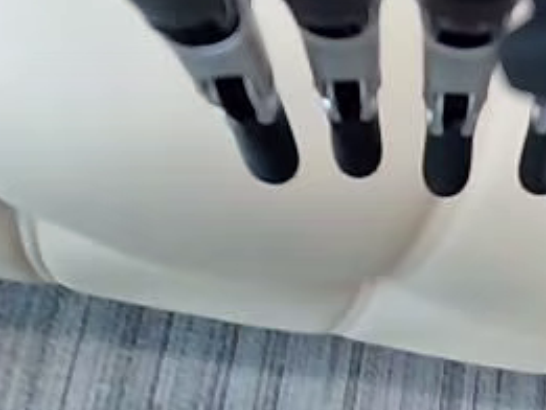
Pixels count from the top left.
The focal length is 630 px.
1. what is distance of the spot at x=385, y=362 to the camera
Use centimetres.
56.2 cm
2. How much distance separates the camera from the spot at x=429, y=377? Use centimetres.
56.2 cm
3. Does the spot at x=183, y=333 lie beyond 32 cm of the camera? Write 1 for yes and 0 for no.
1
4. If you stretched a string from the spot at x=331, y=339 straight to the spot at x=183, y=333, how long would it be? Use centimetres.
12.4 cm
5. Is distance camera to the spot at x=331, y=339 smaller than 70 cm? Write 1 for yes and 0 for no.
1
